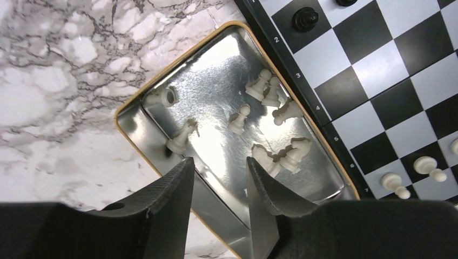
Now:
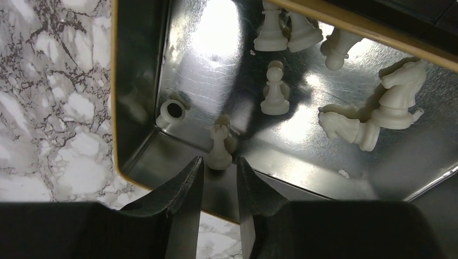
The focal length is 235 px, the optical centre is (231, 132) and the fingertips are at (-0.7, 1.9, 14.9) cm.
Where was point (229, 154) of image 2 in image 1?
[185, 146]
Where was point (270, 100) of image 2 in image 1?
[236, 123]
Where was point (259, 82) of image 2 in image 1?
[232, 111]
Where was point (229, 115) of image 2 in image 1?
[201, 120]
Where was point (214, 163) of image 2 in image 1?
[173, 146]
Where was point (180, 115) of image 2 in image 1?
[171, 102]
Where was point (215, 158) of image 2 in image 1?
[175, 144]
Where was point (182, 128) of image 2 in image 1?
[163, 112]
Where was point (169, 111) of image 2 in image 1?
[167, 96]
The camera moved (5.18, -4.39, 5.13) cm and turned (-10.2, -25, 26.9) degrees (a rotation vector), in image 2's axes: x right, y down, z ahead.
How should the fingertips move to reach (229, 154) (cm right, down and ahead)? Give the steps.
Same point in image 1: (185, 146)
Lens distortion: small
Without the rotation = (185, 146) rotated by (10.2, 25, -26.9) degrees = (287, 100)
Disparity in x = 287 - 229 = 58 px
Pixels from centre = 287 - 231 = 56 px
Depth = (focal length * move right - pixels from centre * move ahead) / disparity = (235 * 5.18 - 56 * 5.13) / 58 = (1217.3 - 287.28) / 58 = 930.02 / 58 = 16.0 cm
Right of the camera = (x - centre x) * depth / focal length = (229 - 231) * 16.0 / 235 = -0.1 cm
Down from the camera = (y - centre y) * depth / focal length = (154 - 132) * 16.0 / 235 = 1.5 cm
Offset = (right, down, depth) - fingertips = (-0.1, 1.5, 16.0) - (-0.7, 1.9, 14.9) = (0.6, -0.4, 1.1) cm
Between the fingers? maybe
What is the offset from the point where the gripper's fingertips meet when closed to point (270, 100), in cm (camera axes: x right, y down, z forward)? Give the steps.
Same point in image 1: (236, 123)
Lens distortion: small
Without the rotation = (236, 123) rotated by (10.2, 25, -26.9) degrees = (328, 50)
Disparity in x = 328 - 270 = 58 px
Pixels from centre = 328 - 231 = 97 px
Depth = (focal length * move right - pixels from centre * move ahead) / disparity = (235 * 5.18 - 97 * 5.13) / 58 = (1217.3 - 497.61) / 58 = 719.69 / 58 = 12.4 cm
Right of the camera = (x - centre x) * depth / focal length = (270 - 231) * 12.4 / 235 = 2.1 cm
Down from the camera = (y - centre y) * depth / focal length = (100 - 132) * 12.4 / 235 = -1.7 cm
Offset = (right, down, depth) - fingertips = (2.1, -1.7, 12.4) - (-0.7, 1.9, 14.9) = (2.8, -3.6, -2.5) cm
Between the fingers? no
